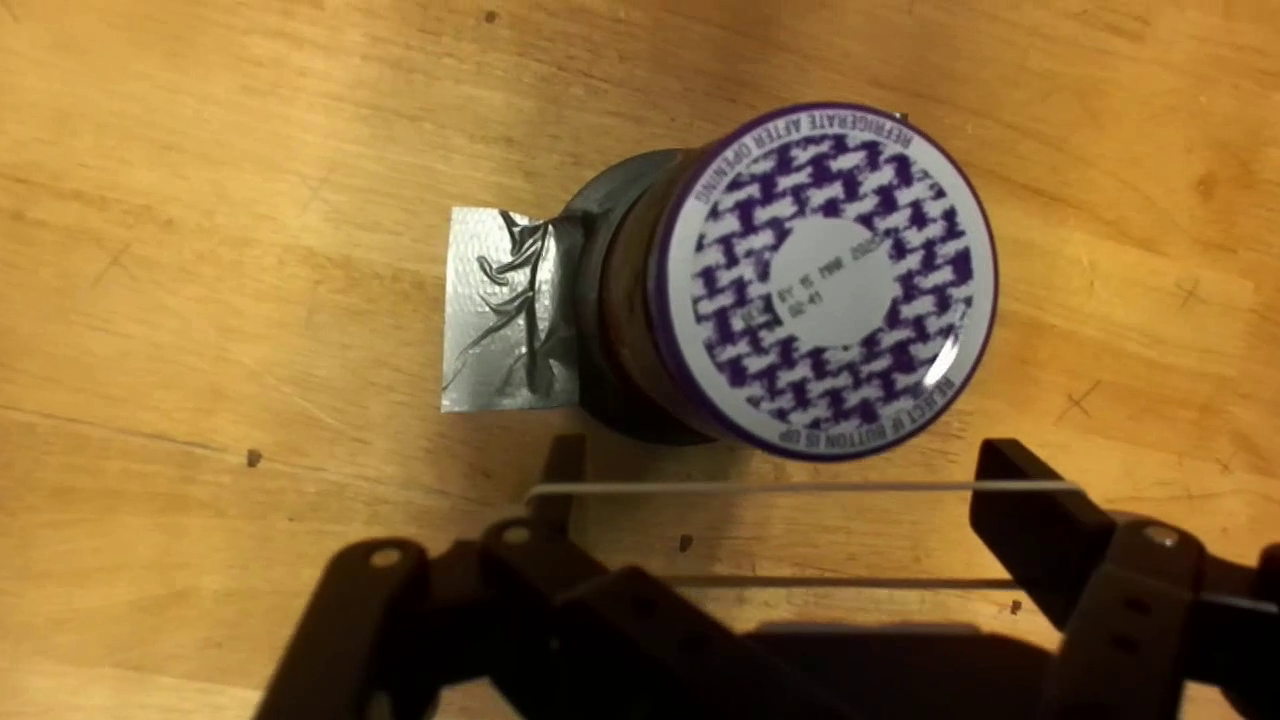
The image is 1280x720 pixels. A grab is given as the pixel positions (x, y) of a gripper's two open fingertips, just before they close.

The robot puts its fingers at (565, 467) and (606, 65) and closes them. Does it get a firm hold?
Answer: No

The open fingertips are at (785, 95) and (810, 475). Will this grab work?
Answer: Yes

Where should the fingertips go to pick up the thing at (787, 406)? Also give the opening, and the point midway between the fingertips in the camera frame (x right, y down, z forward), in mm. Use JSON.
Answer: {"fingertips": [[756, 91], [795, 482]], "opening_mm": 87, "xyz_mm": [29, -16, 162]}

